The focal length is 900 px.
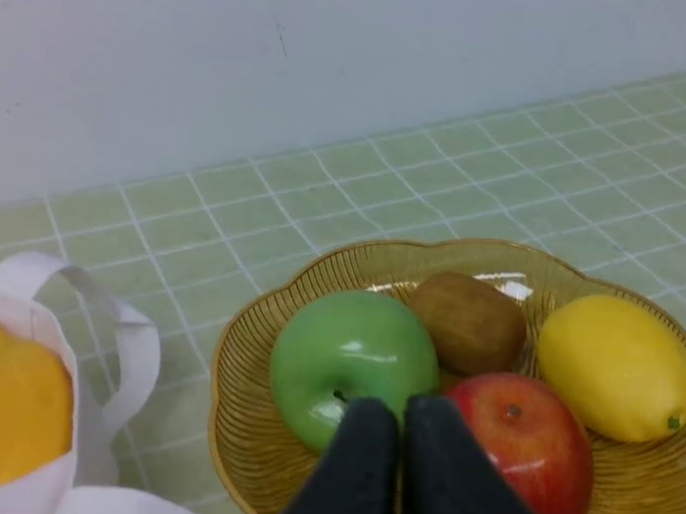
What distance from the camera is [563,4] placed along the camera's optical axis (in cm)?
73.8

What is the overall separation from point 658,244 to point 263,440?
0.323 m

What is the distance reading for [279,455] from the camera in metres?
0.430

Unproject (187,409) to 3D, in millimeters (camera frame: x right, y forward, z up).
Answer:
(-80, 471, -79)

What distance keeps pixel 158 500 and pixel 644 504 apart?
22.9 cm

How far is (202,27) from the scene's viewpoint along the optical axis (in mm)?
618

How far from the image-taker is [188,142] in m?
0.667

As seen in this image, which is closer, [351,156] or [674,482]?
[674,482]

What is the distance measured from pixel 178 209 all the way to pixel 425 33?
0.239 m

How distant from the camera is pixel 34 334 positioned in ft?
1.250

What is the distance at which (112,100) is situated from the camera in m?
0.622

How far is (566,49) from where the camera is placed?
0.769 meters

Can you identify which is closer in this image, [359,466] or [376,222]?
[359,466]

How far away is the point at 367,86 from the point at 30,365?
40.9 centimetres

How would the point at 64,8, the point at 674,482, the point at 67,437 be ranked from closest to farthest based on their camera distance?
the point at 67,437 → the point at 674,482 → the point at 64,8

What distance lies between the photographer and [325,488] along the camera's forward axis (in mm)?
91

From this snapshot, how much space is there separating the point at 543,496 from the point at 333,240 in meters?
0.278

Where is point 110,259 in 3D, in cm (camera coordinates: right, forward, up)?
(-14.6, 57.4, -0.1)

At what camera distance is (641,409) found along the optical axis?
41.0 centimetres

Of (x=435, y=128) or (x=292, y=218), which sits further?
(x=435, y=128)

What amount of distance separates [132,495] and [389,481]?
227mm

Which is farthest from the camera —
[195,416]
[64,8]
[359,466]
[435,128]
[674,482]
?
[435,128]

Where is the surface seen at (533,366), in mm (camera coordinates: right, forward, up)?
(103, 482, -59)
